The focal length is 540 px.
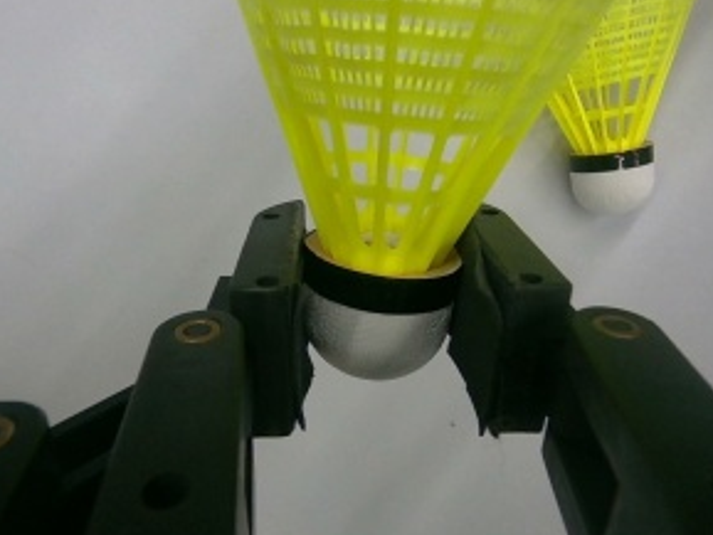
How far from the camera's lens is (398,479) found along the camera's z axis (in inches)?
7.77

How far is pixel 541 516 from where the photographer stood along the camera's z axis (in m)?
0.199

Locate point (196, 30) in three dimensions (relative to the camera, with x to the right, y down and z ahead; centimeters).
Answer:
(-6.2, -9.2, 20.5)

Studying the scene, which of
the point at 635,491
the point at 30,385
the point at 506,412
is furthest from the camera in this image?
the point at 30,385

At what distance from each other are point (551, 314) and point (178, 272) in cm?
15.6

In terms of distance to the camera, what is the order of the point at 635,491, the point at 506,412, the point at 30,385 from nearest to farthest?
1. the point at 635,491
2. the point at 506,412
3. the point at 30,385

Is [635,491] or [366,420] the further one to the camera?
[366,420]

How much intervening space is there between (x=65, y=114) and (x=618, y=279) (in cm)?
22.0

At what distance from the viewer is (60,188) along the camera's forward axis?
0.654ft

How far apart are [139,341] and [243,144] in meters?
0.084

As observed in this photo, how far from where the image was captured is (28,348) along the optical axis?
0.195 m

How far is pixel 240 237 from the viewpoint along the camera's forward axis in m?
0.200

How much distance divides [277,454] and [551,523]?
0.104 m

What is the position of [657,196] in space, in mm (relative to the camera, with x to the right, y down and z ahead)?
(115, -27, 208)

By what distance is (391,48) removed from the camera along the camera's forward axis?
0.061m

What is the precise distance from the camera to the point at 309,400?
198 mm

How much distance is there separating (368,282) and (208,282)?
132 millimetres

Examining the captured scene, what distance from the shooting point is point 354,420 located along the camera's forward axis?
19.8 centimetres

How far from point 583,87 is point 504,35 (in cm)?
12.8

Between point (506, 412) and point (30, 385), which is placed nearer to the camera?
point (506, 412)

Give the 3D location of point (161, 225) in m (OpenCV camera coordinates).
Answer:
(-0.074, -0.016, 0.200)

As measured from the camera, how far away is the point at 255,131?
0.667 feet

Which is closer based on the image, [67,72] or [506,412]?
[506,412]
